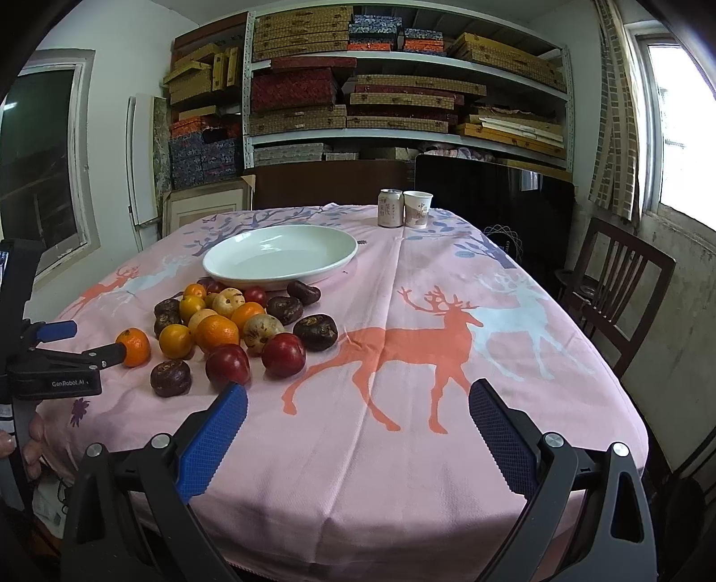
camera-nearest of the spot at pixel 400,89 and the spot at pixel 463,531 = spot at pixel 463,531
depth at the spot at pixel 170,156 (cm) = 130.5
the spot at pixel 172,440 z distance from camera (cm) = 6.2
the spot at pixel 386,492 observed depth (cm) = 13.4
